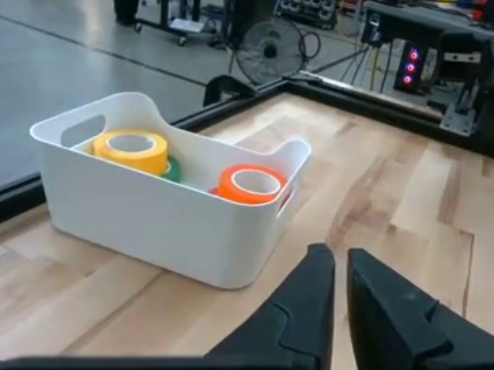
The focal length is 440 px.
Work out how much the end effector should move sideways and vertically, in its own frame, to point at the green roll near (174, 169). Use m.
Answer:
It's 0.133m to the left and 0.073m down in the gripper's frame.
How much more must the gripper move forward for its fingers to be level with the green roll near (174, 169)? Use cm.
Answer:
31.0cm forward.
